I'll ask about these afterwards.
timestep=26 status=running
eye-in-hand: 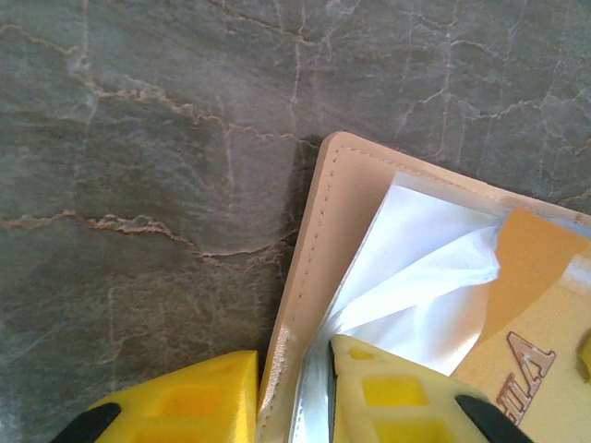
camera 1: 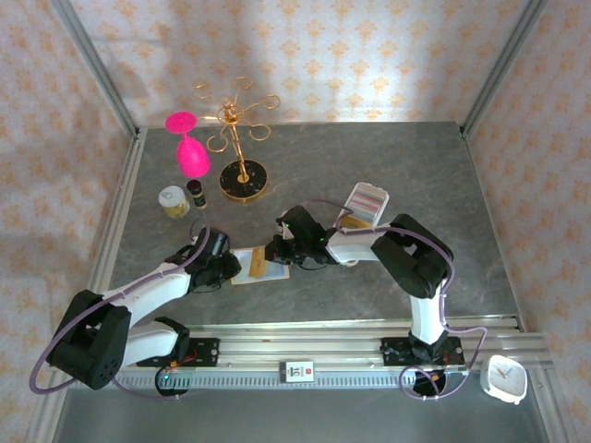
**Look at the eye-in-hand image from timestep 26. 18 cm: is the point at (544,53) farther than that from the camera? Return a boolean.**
False

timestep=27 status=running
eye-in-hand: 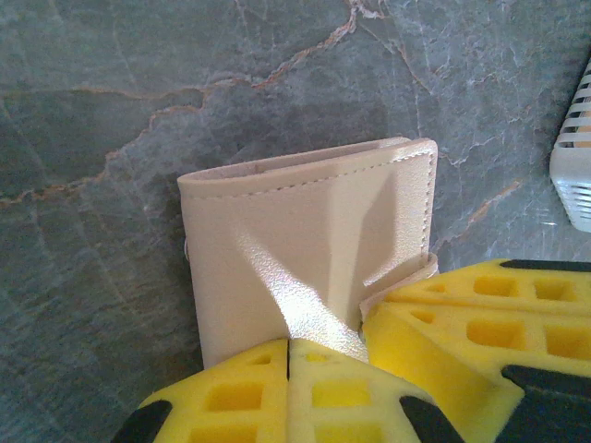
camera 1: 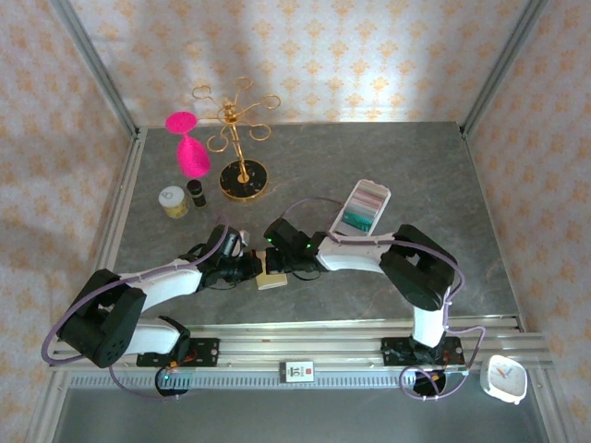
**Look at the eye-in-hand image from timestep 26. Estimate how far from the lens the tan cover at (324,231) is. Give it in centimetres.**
About 9.3 cm.

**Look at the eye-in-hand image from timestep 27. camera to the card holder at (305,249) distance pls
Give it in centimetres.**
The card holder at (305,249) sits about 8.4 cm away.

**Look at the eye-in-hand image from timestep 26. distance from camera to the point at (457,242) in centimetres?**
Maybe 10.6 cm.

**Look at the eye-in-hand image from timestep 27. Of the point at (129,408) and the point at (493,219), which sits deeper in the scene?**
Probably the point at (493,219).

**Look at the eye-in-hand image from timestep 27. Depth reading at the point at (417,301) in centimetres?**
9.2 cm from the camera.

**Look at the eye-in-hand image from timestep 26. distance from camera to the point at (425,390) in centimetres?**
Looks like 6.6 cm.

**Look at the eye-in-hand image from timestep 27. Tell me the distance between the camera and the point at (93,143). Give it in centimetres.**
It's roughly 6.9 cm from the lens.

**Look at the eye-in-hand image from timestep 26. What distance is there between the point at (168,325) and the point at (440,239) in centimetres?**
Around 7.6 cm.

